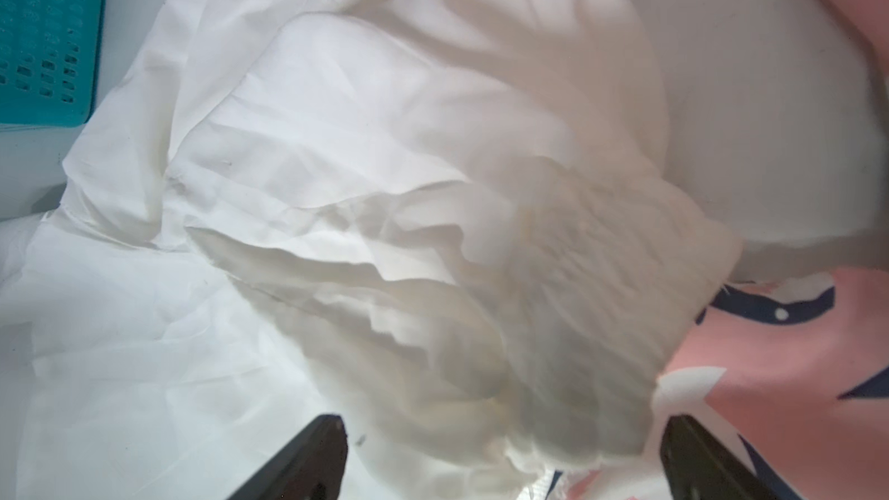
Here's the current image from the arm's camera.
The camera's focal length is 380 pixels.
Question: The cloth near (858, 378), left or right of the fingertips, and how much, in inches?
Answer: right by 4.9 in

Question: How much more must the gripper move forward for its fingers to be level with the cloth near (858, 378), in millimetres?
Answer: around 33 mm

